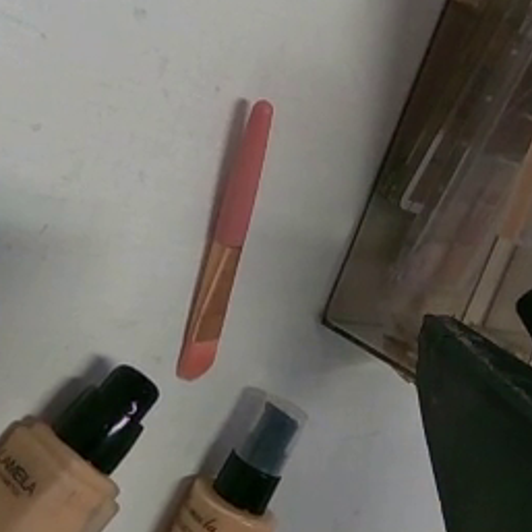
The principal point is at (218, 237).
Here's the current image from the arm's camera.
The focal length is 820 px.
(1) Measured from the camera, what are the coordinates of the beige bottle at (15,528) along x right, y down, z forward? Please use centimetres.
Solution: -5.9, 8.5, 23.5
